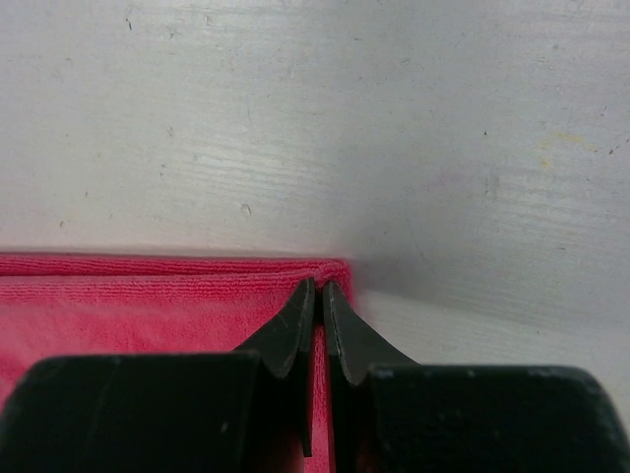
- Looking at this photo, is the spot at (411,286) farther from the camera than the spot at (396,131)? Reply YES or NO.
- YES.
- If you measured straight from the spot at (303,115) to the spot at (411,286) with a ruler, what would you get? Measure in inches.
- Roughly 3.0 inches.
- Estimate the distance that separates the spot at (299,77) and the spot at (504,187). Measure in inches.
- Roughly 3.0 inches.
